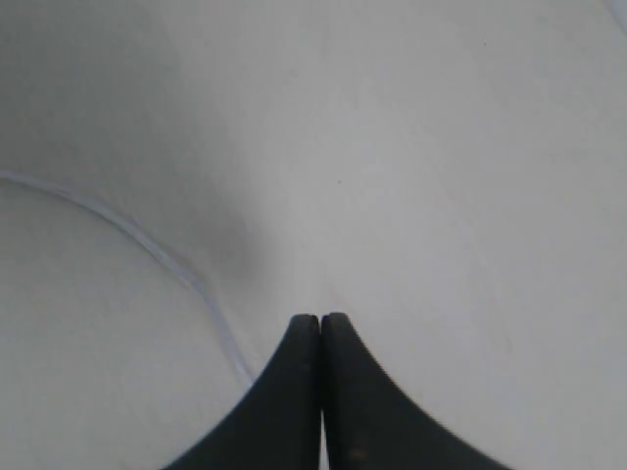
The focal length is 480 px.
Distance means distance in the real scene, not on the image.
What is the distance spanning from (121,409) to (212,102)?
9.5cm

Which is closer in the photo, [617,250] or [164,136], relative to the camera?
[164,136]

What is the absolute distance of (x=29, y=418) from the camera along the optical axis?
0.121m

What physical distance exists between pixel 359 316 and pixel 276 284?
3.0cm

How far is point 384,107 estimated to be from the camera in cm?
18.4

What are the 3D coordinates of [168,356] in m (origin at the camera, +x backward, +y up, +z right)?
(-0.135, -0.039, -0.040)

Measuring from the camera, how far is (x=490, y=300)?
7.03 inches

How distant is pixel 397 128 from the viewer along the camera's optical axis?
183 mm

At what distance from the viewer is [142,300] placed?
0.137m

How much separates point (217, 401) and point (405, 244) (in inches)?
3.18

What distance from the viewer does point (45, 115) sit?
0.140m

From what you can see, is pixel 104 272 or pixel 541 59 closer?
pixel 104 272

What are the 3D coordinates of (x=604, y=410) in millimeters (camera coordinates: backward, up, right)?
(-184, -74, 111)

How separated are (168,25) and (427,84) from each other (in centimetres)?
10.0

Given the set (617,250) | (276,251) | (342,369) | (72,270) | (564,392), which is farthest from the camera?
(617,250)

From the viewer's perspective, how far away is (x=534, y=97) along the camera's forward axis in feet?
0.701

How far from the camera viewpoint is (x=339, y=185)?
168 mm
